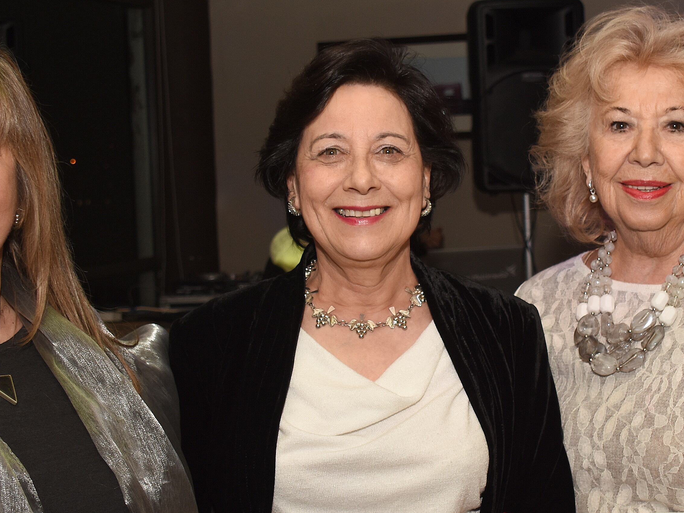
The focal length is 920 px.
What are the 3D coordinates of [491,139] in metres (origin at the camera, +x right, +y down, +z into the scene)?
(0.65, -0.50, 4.00)

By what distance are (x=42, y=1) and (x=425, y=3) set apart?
2543 mm

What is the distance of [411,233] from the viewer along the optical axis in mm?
1734

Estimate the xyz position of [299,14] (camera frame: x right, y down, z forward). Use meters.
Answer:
(-0.31, -1.75, 6.79)

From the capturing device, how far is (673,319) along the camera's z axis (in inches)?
64.3

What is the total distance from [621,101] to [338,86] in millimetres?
530

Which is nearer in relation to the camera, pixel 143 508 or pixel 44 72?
pixel 143 508

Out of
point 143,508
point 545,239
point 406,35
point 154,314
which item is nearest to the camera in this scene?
point 143,508

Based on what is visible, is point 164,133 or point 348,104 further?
point 164,133

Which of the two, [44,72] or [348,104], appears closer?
[348,104]

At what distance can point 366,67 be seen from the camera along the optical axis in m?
1.70

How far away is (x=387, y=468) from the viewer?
5.17 feet

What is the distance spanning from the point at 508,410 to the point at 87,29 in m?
5.10

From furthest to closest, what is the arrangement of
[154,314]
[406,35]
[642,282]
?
[406,35], [154,314], [642,282]

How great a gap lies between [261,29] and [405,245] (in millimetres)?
5409

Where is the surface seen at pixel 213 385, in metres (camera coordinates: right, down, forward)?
(-0.24, 0.24, 1.72)

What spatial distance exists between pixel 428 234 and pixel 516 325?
1.23ft

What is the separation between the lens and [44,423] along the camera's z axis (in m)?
1.48

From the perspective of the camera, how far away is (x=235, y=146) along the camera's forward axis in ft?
23.0

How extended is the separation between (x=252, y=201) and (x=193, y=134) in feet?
2.19

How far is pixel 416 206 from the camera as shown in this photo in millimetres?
1724

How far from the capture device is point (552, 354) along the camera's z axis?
1.83 meters

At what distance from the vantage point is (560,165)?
194 centimetres
